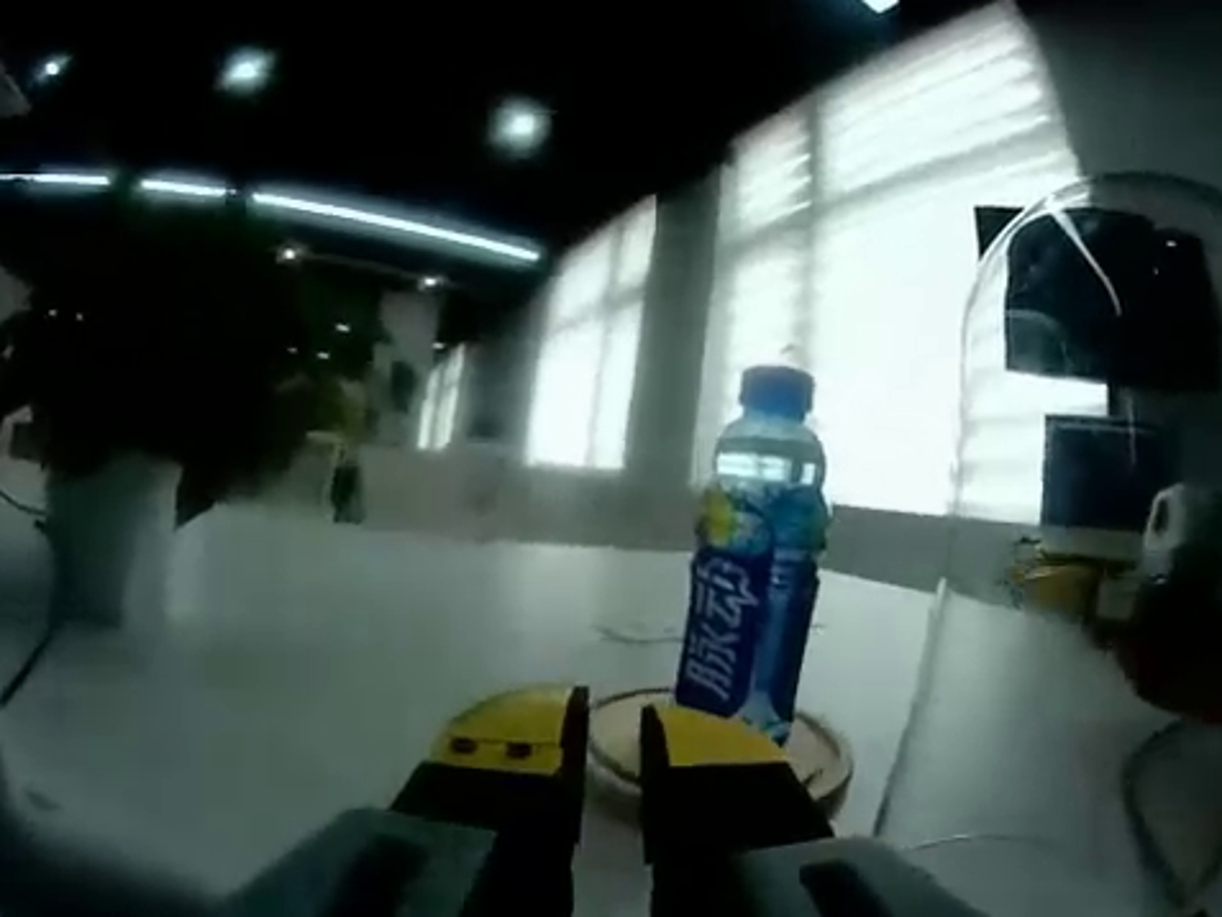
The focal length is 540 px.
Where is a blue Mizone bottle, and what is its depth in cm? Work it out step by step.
Position in the image: (749, 564)
Edge pixels: (695, 539), (822, 560)
Size in the image = sqrt((822 - 695)**2 + (560 - 539)**2) = 129 px
Actual size ~ 6.6 cm
Depth = focal length * actual size / size in the image = 540 * 6.6 / 129 = 27.6 cm
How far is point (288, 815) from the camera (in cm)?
15.3
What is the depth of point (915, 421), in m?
1.584
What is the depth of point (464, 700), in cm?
32.0
